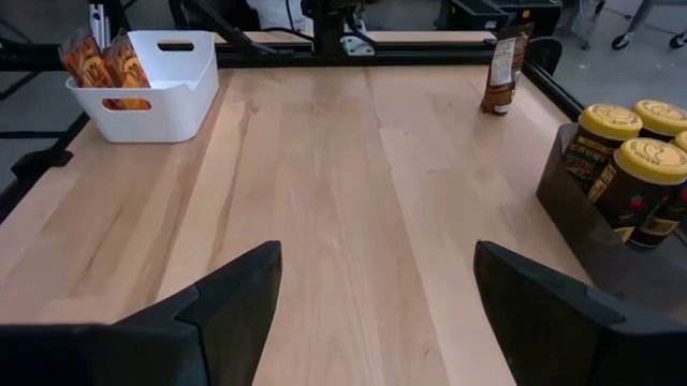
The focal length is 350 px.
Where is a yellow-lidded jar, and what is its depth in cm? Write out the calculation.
Position in the image: (642, 176)
Edges: (613, 156), (659, 201)
Size in the image = sqrt((659 - 613)**2 + (201 - 156)**2) = 64 px
Real size ~ 5.0 cm
Depth = focal length * real size / size in the image = 350 * 5.0 / 64 = 27.3 cm
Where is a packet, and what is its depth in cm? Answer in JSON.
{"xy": [513, 35], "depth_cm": 48.4}
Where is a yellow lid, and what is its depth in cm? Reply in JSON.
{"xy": [607, 119], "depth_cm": 31.7}
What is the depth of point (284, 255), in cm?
33.7
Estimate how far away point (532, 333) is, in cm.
7.8
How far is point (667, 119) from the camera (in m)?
0.318
